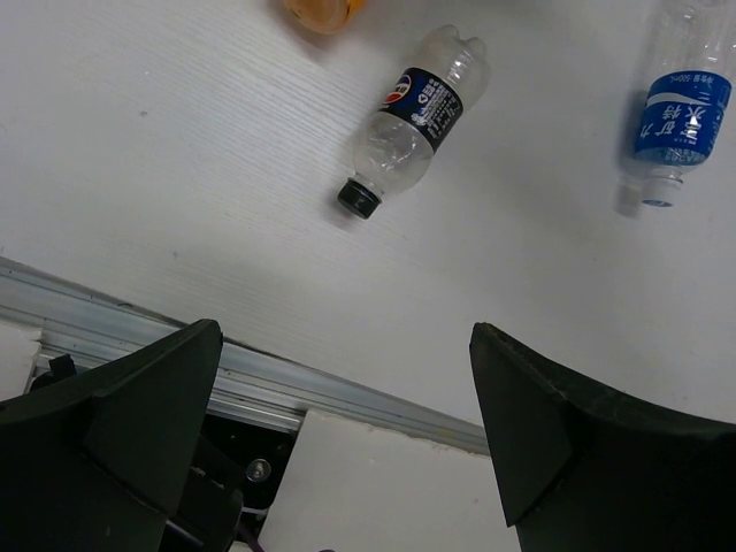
To slide the blue-labelled bottle near (688, 94) toward the centre of the photo, which side of it should you push on, right or left? right
If a detector's box slid from the blue-labelled bottle near (688, 94) onto the stubby orange bottle near (317, 20) by mistake, did it slide right or left? left
